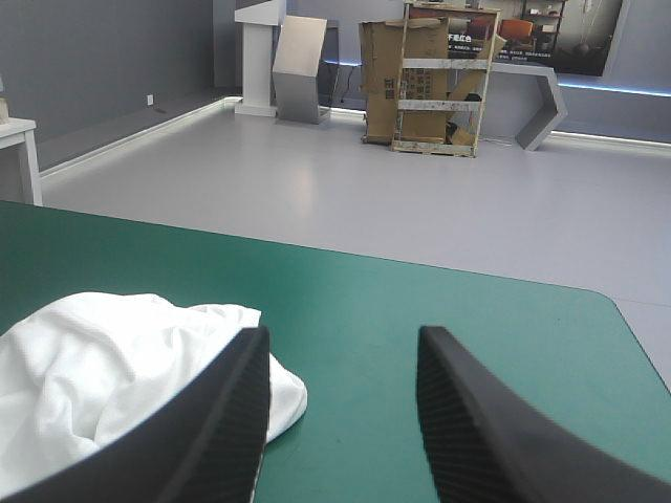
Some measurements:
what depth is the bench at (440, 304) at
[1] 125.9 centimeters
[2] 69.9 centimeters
[2] 69.9 centimeters

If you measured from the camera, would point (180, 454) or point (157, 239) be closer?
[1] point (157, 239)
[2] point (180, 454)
[2] point (180, 454)

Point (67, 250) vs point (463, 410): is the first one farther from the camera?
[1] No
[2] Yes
[2] Yes

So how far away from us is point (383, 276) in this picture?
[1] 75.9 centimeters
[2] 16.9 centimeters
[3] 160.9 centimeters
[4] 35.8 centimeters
[1] 75.9 centimeters

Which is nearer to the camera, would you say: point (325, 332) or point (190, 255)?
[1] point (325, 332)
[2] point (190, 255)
[1] point (325, 332)

